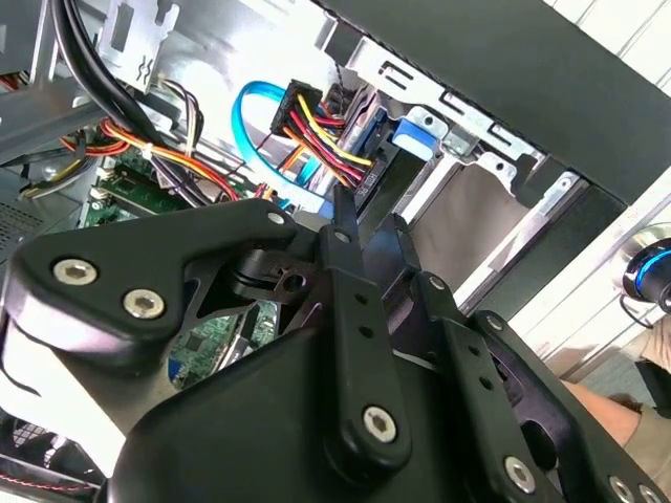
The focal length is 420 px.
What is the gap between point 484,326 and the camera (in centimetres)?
11.9

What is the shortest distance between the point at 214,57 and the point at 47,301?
0.284 metres

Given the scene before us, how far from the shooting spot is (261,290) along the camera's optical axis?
0.114 metres

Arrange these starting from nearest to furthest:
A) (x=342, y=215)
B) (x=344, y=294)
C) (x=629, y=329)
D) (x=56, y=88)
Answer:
(x=344, y=294), (x=342, y=215), (x=56, y=88), (x=629, y=329)

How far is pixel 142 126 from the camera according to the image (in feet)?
0.772

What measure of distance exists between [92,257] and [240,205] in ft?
0.141

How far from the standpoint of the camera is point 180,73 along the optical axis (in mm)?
308

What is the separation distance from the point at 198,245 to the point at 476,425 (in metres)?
0.065

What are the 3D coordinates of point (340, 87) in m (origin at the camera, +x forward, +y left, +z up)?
(0.288, -0.004, 0.113)

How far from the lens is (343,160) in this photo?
0.176m

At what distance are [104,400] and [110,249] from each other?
2.7 cm

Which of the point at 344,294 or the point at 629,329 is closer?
the point at 344,294

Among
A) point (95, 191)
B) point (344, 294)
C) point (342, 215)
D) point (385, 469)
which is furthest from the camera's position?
point (95, 191)

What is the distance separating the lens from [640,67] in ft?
0.971

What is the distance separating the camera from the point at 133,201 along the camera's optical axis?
309 millimetres

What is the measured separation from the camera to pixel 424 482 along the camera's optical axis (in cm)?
6.7

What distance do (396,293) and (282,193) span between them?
6.9cm

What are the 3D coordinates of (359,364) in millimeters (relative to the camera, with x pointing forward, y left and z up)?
(74, -4, -20)

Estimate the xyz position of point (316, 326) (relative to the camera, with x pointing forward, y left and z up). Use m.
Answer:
(0.091, 0.004, -0.017)

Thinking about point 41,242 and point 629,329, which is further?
point 629,329

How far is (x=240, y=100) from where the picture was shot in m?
0.180

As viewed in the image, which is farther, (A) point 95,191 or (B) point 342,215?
(A) point 95,191

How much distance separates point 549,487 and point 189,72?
0.328m
